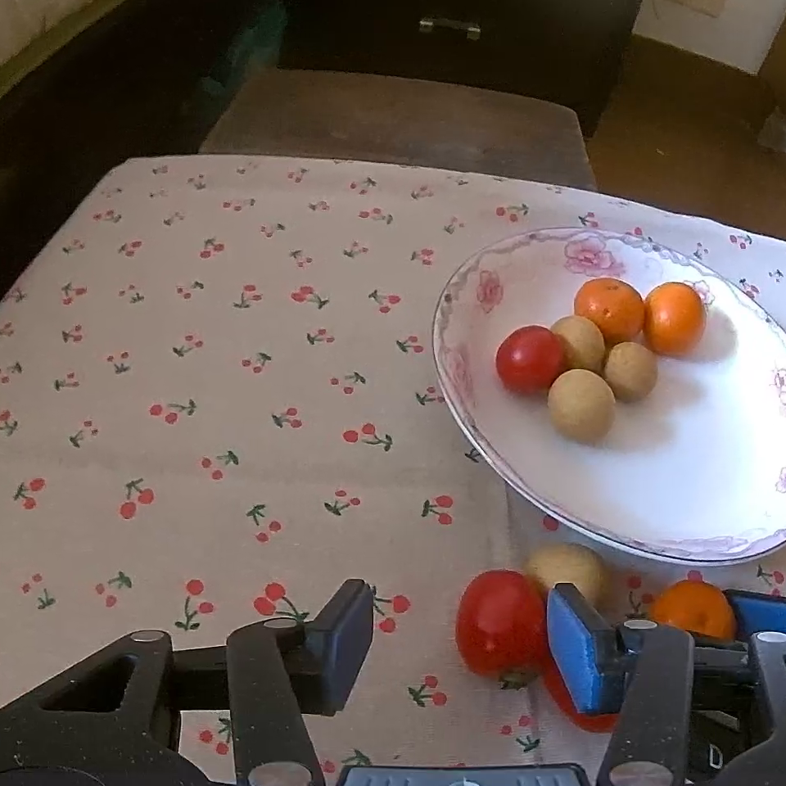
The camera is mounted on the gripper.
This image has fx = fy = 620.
distance from camera to the plate? Measure in centimeters. Return JSON. Answer: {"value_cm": 25.4}
distance from camera to the red cherry tomato at (531, 358)? Measure in centimeters. Return JSON. Answer: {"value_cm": 24.1}
Grasp planning: width of the red cherry tomato at (531, 358)? Measure in centimeters. Return JSON. Answer: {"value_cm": 2.8}
